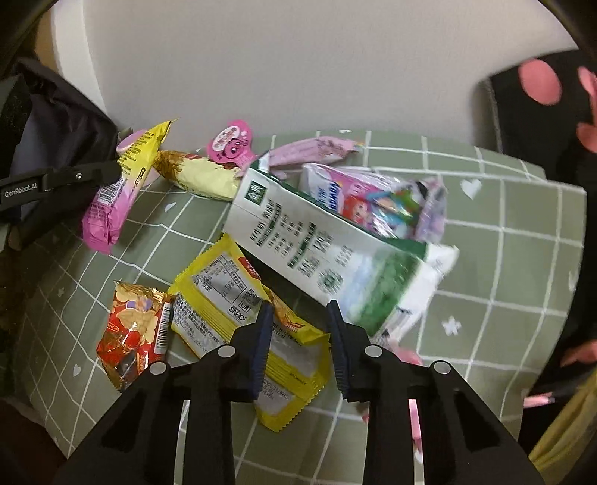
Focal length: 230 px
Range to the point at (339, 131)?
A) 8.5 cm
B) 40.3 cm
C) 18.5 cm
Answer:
C)
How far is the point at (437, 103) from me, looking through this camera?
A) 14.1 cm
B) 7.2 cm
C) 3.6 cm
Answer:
A)
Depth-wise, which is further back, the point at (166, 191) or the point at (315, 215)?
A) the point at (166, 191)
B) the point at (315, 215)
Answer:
A)
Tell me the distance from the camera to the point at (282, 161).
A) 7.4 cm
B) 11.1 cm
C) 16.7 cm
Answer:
C)
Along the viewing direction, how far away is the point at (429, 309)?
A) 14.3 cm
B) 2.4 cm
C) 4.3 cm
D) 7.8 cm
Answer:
A)
